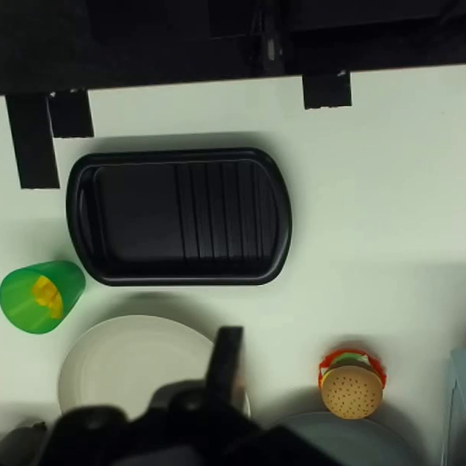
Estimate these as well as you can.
Relative position in the image: is the black ribbed tray seen at column 179, row 215 right or left of the burger? Left.
Compared with 12 inches, is the black ribbed tray seen at column 179, row 215 narrower? Yes or no? Yes.
Keeping the pale plate seen at column 138, row 363 where it is, which way must the burger be moved to reach it, right or left? Left.
On screen, is the black ribbed tray seen at column 179, row 215 positioned down or up compared with the pale plate seen at column 138, row 363? Up.
To put the burger at the black ribbed tray seen at column 179, row 215, which way in the frame must it move? Answer with up or down. Up.
